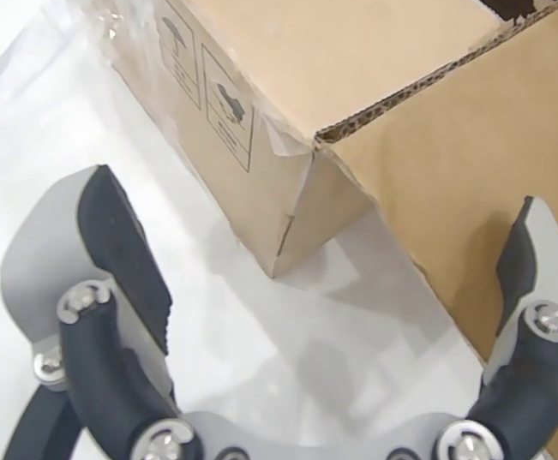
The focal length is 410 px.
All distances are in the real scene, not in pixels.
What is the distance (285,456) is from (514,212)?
10.2 cm

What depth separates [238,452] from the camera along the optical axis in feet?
0.22

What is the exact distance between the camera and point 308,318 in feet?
0.87

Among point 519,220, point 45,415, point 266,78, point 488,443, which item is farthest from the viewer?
point 266,78

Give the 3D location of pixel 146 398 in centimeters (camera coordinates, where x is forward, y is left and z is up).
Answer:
(7.5, 2.3, -2.9)

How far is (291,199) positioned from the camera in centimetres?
15.6

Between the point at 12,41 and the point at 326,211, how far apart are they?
0.29 metres

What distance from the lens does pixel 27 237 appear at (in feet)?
0.29

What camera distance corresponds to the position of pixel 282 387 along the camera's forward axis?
0.826 ft

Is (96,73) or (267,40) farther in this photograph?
(96,73)

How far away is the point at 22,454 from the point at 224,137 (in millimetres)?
131

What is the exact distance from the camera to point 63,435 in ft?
0.28

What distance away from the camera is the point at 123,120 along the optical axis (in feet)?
0.99

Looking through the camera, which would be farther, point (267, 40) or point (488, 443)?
point (267, 40)

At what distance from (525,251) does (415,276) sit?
0.618ft

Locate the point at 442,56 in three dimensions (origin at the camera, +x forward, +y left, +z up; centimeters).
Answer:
(13.6, -5.9, 6.2)

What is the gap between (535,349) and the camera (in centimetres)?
7.7

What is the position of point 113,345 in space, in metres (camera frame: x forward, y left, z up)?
(0.079, 0.030, -0.021)

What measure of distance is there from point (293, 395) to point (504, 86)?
200 mm

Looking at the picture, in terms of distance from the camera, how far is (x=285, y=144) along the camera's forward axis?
12.9 centimetres

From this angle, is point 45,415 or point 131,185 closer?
point 45,415

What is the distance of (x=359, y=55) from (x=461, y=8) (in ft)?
0.17

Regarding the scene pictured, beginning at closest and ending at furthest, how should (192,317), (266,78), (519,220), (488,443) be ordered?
(488,443) < (519,220) < (266,78) < (192,317)
